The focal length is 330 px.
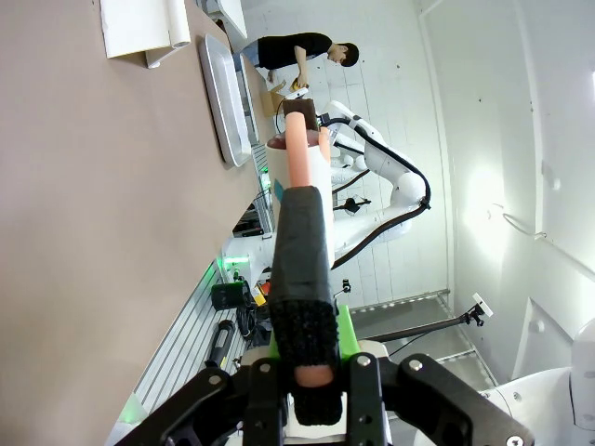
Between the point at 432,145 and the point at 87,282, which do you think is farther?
the point at 432,145

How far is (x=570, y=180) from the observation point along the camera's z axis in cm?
175.3

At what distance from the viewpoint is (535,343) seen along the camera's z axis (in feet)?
8.006

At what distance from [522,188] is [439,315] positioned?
2380 mm

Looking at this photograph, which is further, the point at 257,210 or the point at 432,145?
the point at 432,145

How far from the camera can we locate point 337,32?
3.575 meters

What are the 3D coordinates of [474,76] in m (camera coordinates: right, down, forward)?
(1.637, -1.579, 2.678)

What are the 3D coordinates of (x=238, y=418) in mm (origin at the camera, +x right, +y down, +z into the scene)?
(-23, 61, 102)

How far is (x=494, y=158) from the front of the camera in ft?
9.018

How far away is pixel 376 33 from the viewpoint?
3.548 meters

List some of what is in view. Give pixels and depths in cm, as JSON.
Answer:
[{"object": "black-handled stick", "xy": [302, 252], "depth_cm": 11.0}]

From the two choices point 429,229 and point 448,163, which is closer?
point 448,163

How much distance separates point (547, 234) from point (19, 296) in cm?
286.8

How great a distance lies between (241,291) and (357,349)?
88.7cm

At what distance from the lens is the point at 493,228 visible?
9.990 feet

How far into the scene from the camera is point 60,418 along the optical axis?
183mm

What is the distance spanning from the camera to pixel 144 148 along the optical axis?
1.346 feet

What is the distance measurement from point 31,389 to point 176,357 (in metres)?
0.530
